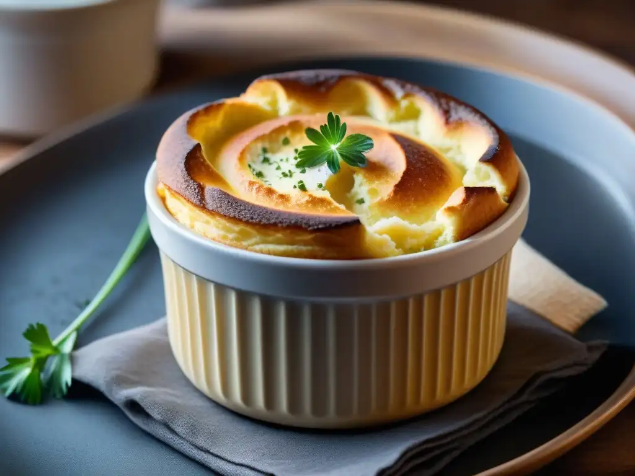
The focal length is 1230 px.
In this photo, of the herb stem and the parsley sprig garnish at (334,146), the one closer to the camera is the parsley sprig garnish.
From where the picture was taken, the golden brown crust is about 310 mm away.
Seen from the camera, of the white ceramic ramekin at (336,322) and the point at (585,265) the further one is the point at (585,265).
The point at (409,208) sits 305 mm from the camera.
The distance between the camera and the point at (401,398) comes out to 311 mm.
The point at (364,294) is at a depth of 294 mm.
